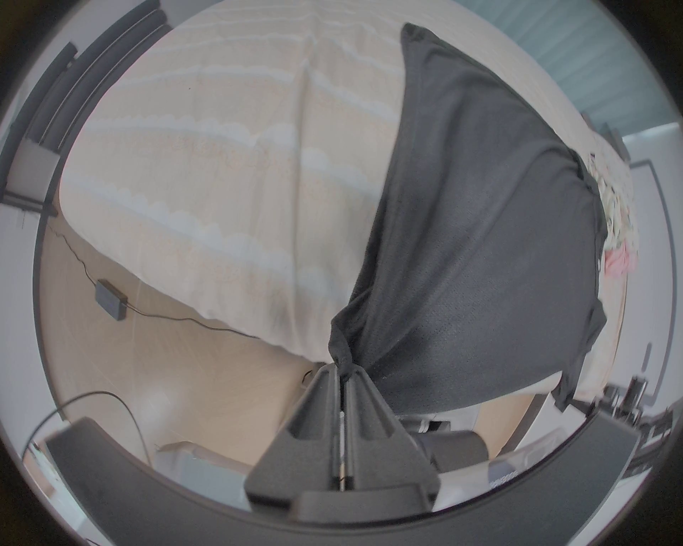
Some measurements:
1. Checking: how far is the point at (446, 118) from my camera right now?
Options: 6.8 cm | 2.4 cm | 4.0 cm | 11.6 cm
11.6 cm
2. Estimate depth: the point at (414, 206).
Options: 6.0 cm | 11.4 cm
11.4 cm
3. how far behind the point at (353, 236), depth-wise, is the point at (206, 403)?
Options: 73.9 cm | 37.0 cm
37.0 cm
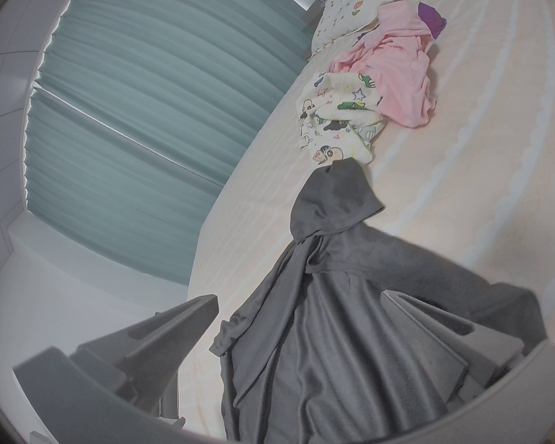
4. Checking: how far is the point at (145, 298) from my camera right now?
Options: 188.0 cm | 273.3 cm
188.0 cm
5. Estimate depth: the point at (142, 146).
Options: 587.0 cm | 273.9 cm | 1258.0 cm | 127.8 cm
127.8 cm
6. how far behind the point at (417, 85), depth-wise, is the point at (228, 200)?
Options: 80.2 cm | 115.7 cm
80.2 cm
